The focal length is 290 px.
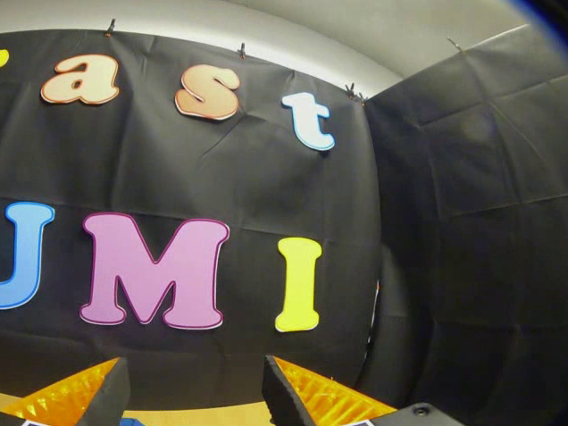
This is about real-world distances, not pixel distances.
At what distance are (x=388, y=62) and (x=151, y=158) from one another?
378.7cm

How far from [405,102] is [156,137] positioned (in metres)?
1.149

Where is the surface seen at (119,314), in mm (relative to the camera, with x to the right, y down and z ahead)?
(-370, 270, 545)

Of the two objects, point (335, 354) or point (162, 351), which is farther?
point (335, 354)

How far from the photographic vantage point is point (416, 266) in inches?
38.21

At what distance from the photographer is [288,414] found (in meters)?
0.093

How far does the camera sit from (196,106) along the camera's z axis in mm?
817

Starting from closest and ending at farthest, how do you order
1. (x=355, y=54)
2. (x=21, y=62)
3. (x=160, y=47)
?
1. (x=21, y=62)
2. (x=160, y=47)
3. (x=355, y=54)

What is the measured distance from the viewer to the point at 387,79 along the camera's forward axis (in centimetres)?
307.6

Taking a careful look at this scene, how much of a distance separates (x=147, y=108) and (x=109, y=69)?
24.4 cm

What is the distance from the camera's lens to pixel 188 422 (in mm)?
535

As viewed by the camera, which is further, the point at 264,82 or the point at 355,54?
the point at 355,54

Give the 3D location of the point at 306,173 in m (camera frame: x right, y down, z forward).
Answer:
(0.081, -0.148, 0.961)

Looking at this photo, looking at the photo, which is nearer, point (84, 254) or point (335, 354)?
point (84, 254)

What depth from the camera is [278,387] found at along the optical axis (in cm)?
11.3

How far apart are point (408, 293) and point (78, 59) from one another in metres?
1.453

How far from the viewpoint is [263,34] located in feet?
6.856

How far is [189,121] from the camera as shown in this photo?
0.784 m

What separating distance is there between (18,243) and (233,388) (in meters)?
0.737

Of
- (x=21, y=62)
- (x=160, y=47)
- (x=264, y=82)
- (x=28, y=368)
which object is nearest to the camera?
(x=28, y=368)

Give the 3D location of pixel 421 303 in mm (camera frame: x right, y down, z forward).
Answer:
(518, 333, 905)

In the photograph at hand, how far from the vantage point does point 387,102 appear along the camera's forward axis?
4.223 feet

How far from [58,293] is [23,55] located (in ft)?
2.943
